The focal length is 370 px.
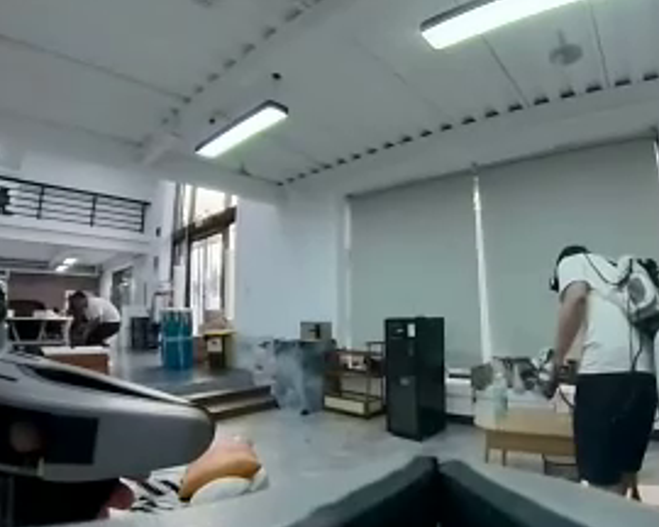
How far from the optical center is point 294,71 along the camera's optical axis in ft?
9.116

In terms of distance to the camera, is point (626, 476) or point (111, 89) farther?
point (111, 89)

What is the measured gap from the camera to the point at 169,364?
5.798 metres

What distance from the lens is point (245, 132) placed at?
309.4cm

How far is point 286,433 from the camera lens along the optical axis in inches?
135.11

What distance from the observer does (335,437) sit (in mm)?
3225

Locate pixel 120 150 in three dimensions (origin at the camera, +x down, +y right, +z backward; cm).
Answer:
(-125.4, -238.0, -406.3)

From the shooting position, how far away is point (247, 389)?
449.0 centimetres

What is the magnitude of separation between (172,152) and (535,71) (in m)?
3.918

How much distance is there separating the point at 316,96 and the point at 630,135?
9.315ft

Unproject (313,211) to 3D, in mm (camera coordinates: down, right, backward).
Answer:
(-691, -217, -4957)

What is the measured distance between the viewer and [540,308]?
2.967 meters

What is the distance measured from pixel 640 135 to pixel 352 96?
8.533 feet

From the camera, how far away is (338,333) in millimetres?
4513

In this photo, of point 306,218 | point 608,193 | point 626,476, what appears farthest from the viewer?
point 306,218

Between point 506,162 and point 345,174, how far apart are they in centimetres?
195.1

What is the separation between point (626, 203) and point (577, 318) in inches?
84.19

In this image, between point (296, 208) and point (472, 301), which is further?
point (296, 208)

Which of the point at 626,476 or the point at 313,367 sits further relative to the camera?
the point at 313,367

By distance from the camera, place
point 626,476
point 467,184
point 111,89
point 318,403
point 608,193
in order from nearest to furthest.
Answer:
point 626,476
point 608,193
point 111,89
point 467,184
point 318,403

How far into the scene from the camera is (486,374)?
123.30 inches

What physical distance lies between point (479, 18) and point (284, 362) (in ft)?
12.861

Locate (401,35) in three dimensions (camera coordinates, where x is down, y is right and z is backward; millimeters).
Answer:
(-1559, 420, -2281)
